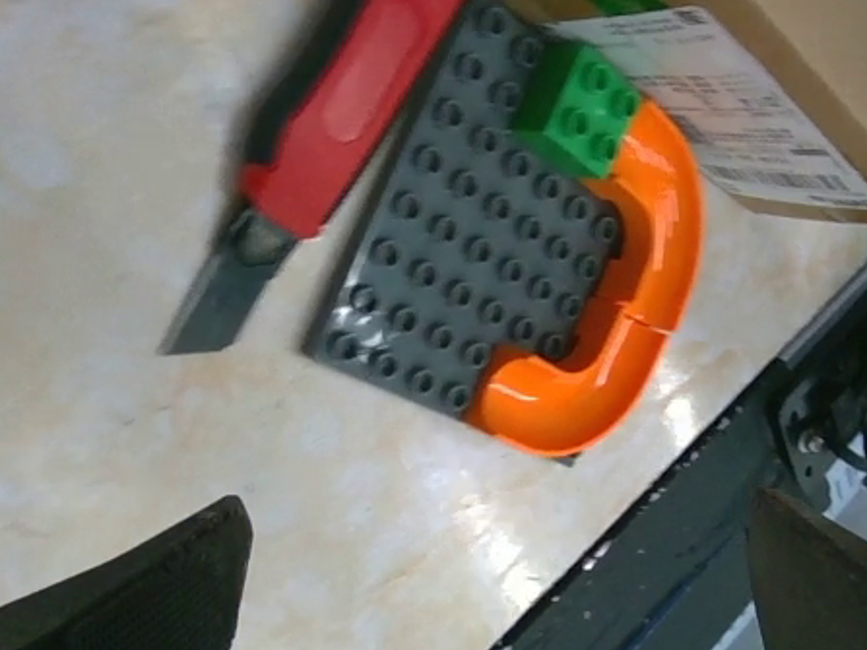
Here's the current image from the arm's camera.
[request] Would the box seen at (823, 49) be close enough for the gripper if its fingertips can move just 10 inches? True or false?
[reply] True.
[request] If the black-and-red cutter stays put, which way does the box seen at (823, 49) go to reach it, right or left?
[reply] Left.
